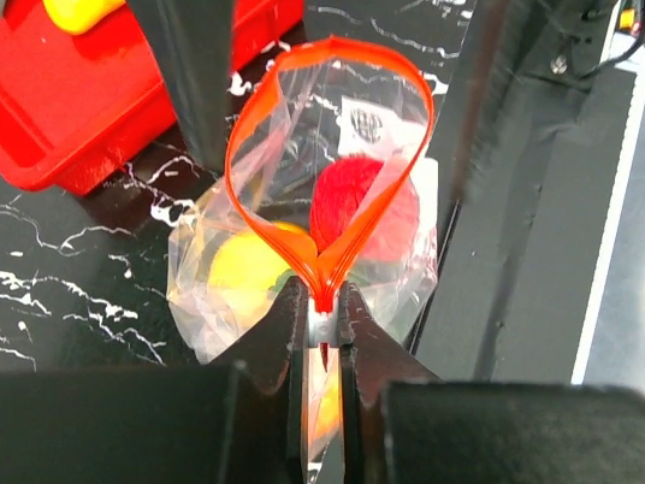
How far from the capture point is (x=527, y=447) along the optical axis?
32mm

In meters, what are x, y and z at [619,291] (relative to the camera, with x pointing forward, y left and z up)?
(0.372, -0.240, -0.040)

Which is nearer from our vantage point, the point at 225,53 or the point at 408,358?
the point at 408,358

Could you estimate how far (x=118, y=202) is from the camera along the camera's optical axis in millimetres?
397

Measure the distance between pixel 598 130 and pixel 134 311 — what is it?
1.384 feet

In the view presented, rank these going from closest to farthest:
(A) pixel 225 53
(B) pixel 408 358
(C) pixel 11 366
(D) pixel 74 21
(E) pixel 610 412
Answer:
1. (E) pixel 610 412
2. (B) pixel 408 358
3. (A) pixel 225 53
4. (C) pixel 11 366
5. (D) pixel 74 21

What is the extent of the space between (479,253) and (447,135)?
10.9cm

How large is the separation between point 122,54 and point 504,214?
36.8cm

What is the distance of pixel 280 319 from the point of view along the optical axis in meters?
0.110

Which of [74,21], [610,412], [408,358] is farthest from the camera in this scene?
[74,21]

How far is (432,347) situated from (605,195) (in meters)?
0.198

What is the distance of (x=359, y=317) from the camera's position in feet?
0.373

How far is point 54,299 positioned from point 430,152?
334mm

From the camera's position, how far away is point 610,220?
384mm

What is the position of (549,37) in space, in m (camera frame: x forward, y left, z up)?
(0.422, -0.210, 0.189)

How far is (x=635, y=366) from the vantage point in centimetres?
35.9

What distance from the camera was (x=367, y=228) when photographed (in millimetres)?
153

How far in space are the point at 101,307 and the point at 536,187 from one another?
0.371 m

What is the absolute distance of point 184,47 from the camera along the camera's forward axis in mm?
113

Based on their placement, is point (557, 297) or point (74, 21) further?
point (74, 21)

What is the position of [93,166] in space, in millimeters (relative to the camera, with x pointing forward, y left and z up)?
(366, 179, 59)

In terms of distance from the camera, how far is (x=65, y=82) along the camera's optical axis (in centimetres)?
41.8

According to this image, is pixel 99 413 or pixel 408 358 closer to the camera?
pixel 99 413
